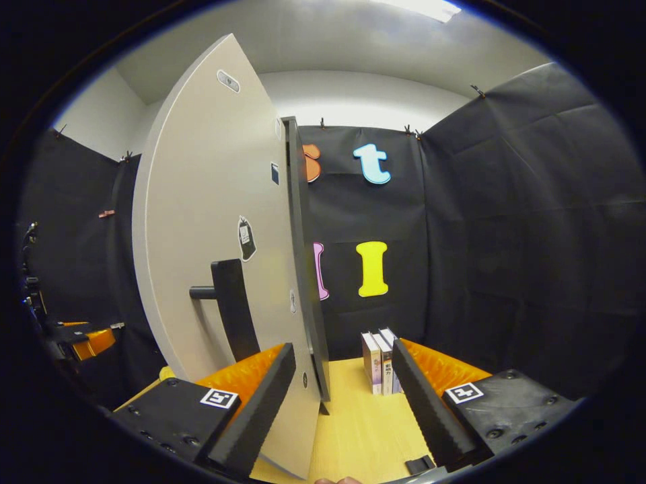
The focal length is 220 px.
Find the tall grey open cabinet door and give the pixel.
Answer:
(206, 222)

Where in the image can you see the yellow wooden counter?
[361,423]

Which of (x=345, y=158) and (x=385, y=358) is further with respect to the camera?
(x=345, y=158)

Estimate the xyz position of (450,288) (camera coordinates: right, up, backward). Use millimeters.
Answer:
(630, -259, -909)

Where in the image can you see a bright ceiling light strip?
(422, 8)

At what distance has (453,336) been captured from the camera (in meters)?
0.83

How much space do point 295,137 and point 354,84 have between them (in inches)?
53.37

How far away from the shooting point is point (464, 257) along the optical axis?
2.705 feet

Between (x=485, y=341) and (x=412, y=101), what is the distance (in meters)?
1.84

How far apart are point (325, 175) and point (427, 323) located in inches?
42.13

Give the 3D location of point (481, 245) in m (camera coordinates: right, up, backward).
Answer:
(0.654, -0.014, -0.716)

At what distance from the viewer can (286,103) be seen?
3.568ft

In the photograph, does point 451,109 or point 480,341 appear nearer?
point 480,341

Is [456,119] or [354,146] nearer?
[456,119]

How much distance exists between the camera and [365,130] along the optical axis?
110.4 centimetres

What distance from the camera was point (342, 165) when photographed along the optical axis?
3.459ft

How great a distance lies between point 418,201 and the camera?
1.09 metres

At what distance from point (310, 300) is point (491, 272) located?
73.3 centimetres

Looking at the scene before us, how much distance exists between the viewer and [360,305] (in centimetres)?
101.4

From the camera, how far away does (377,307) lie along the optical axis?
1.02 meters
